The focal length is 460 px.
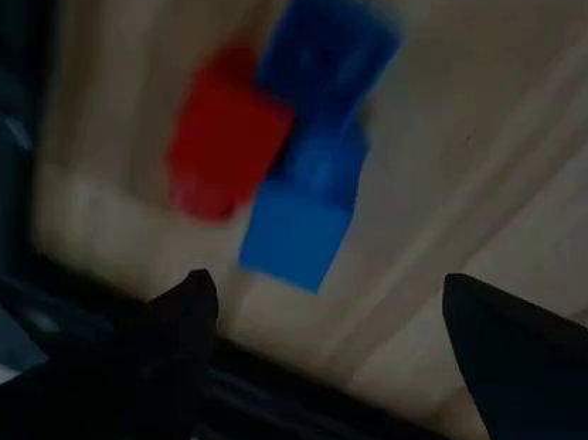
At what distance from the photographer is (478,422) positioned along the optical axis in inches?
9.47

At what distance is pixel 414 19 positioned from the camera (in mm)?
136

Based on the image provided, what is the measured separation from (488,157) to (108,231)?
6.48 inches

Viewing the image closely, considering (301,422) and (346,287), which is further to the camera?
(301,422)

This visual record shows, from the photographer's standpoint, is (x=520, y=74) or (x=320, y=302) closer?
(x=520, y=74)

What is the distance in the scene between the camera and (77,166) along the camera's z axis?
194 mm

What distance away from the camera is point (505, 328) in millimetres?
82

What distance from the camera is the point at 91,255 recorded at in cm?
22.4

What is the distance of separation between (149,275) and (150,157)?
67 mm

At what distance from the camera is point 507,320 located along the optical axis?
0.265 ft

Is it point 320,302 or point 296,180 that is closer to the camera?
point 296,180

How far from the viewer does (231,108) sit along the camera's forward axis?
0.130m

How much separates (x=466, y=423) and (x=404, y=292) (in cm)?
10.0

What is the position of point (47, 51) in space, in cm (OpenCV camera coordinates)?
(-8.6, -5.9, 15.8)

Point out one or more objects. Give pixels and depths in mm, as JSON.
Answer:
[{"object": "red block", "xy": [224, 132], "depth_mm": 134}]

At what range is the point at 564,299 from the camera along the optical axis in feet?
0.605

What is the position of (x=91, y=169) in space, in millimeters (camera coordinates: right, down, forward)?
(-85, -22, 193)

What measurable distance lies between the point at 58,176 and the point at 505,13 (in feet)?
0.596
